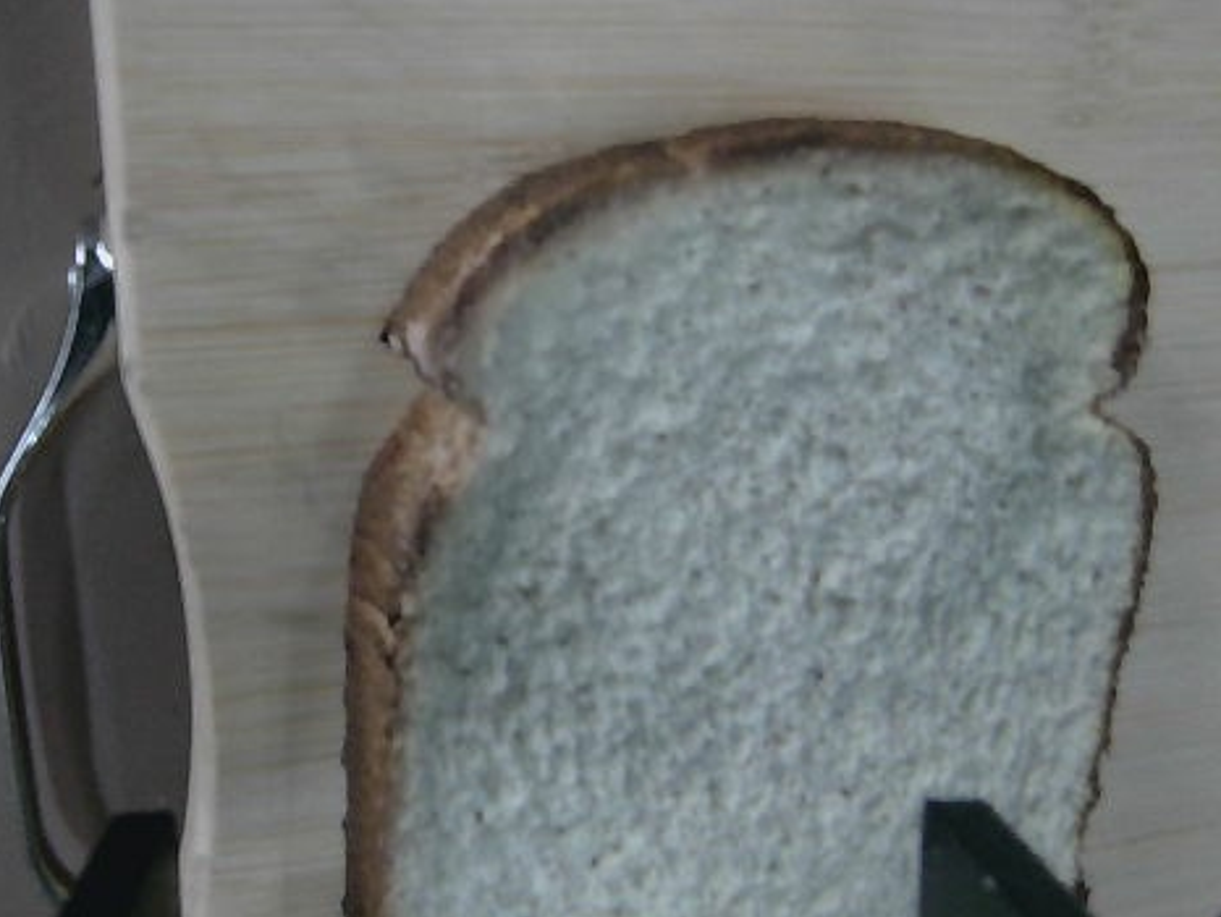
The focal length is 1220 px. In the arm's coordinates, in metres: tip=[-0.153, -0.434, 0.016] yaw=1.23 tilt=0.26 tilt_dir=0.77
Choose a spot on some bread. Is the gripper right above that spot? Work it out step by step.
Bread: at (750, 538)
Going straight down, the gripper lands at: (540, 831)
Gap right in the image ≈ 0.025 m
Gap up in the image ≈ 0.041 m
Image right, in the arm's axes = (cos(yaw), sin(yaw)) = (cos(1.23), sin(1.23)) = (0.334, 0.942)
Image up, in the arm's axes = (-sin(yaw), cos(yaw)) = (-0.942, 0.334)
Move = gap right · image right + gap up · image up = 0.025 · (0.334, 0.942) + 0.041 · (-0.942, 0.334) = (-0.030, 0.037) m
New position = tip + move = (-0.153, -0.434) + (-0.030, 0.037) = (-0.183, -0.397) m
Distance to move = √((-0.030)² + 0.037²) = 0.048 m
Lined up (within 0.02 m)? 0.048 ≥ 0.02, so no
